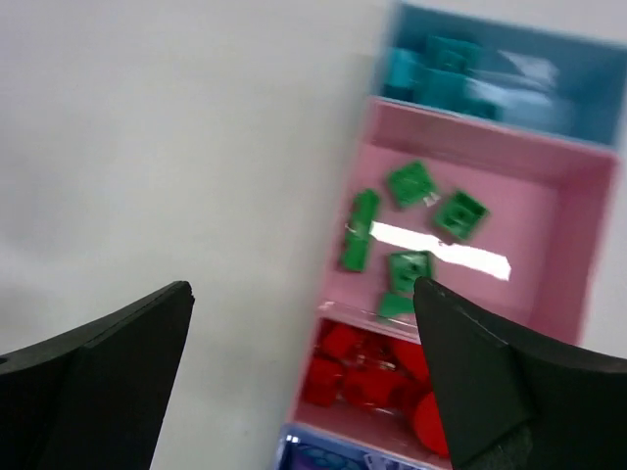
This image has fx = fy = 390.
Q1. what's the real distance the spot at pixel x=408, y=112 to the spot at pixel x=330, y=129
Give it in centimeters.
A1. Around 9.2 centimeters.

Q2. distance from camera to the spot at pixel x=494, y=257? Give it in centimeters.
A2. 31.7 centimeters.

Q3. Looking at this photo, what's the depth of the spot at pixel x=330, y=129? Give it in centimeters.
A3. Its depth is about 34.6 centimeters.

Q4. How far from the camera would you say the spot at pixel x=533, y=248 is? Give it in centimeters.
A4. The spot at pixel x=533, y=248 sits about 31.4 centimeters away.

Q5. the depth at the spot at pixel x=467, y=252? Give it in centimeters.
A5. I'd say 31.9 centimeters.

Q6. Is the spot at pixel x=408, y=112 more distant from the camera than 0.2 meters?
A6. Yes

